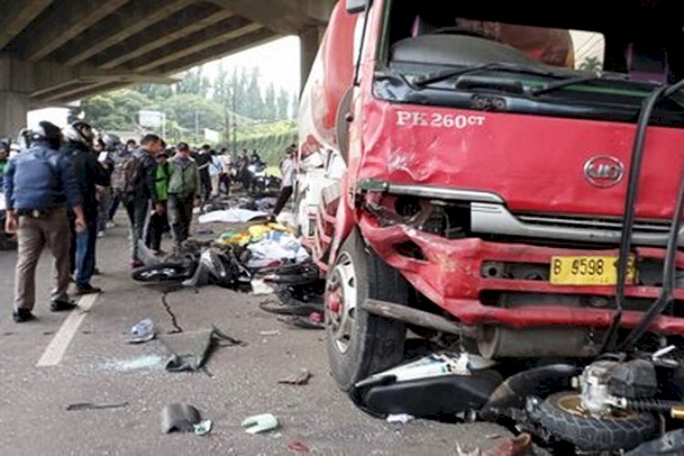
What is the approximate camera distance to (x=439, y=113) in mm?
3848

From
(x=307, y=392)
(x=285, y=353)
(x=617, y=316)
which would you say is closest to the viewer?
(x=617, y=316)

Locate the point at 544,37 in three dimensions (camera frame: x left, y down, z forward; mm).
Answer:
(-1250, -1171, 4699)

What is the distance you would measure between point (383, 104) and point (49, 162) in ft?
14.0

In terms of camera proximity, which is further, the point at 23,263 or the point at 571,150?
the point at 23,263

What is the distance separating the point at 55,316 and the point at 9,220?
39.1 inches

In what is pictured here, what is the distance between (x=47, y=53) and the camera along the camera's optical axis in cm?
3416

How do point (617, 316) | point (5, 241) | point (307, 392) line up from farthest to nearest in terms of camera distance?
point (5, 241) > point (307, 392) > point (617, 316)

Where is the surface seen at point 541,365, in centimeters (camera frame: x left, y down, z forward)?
(-113, 78, 432)

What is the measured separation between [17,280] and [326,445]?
13.4ft

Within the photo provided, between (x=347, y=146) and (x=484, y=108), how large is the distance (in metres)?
1.45

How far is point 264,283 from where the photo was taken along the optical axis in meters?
8.41

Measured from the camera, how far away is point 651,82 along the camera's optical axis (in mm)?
4258

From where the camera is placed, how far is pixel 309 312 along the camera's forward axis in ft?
23.2

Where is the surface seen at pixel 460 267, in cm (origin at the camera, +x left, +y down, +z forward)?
(-57, 19, 368)

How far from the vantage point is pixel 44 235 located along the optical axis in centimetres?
718

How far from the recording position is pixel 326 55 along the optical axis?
248 inches

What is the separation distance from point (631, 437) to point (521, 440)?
0.55 meters

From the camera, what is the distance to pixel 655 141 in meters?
3.81

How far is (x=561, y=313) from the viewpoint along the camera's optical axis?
3721 mm

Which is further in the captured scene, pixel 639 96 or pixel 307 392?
pixel 307 392

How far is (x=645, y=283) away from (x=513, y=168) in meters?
0.88
